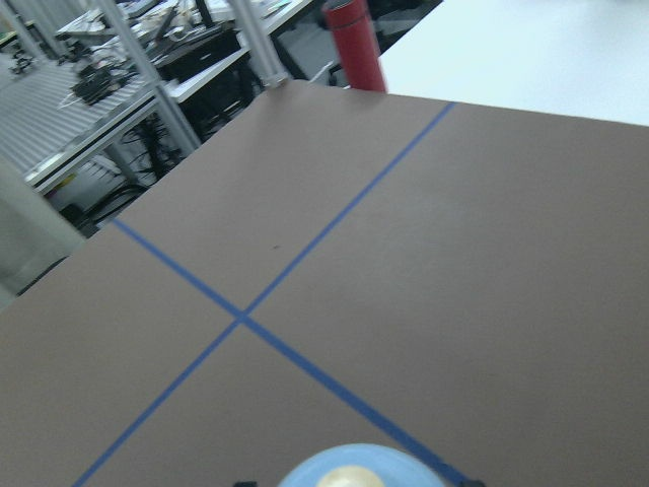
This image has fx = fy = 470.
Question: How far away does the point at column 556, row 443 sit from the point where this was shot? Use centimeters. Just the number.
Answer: 32.9

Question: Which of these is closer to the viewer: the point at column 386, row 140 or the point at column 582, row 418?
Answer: point at column 582, row 418

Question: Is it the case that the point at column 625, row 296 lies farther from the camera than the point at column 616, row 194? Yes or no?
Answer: No.

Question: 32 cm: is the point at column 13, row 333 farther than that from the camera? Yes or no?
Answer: Yes.

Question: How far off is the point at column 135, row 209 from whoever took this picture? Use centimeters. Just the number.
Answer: 75.5

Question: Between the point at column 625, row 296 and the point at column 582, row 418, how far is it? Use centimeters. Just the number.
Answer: 11.4

